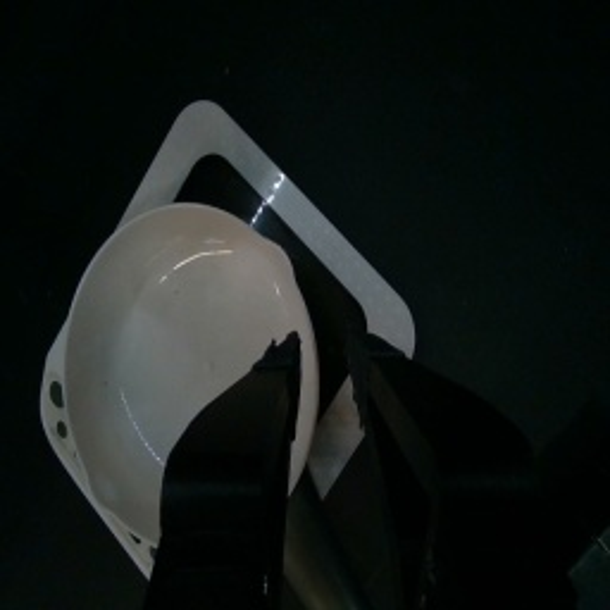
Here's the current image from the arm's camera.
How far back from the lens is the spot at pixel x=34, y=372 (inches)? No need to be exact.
~10 inches

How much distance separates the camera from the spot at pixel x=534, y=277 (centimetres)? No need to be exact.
~20 centimetres

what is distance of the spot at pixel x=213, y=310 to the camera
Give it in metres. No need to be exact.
~0.22 metres

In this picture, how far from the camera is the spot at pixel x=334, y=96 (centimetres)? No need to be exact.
~23 centimetres

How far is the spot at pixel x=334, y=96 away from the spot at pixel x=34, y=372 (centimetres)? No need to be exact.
~25 centimetres

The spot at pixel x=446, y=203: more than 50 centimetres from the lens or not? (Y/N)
N

